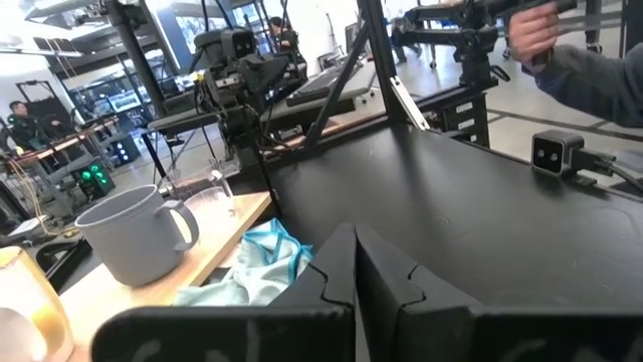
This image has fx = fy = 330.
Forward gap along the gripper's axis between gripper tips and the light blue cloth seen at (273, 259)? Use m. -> 0.217
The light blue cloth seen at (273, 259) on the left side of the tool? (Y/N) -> Y
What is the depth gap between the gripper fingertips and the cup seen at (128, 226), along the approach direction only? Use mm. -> 201
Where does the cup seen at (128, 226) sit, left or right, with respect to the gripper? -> left
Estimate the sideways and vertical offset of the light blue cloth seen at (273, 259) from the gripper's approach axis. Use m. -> 0.067 to the left, 0.148 down
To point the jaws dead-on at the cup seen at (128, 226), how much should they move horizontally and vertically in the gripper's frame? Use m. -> 0.213 to the left, 0.099 down
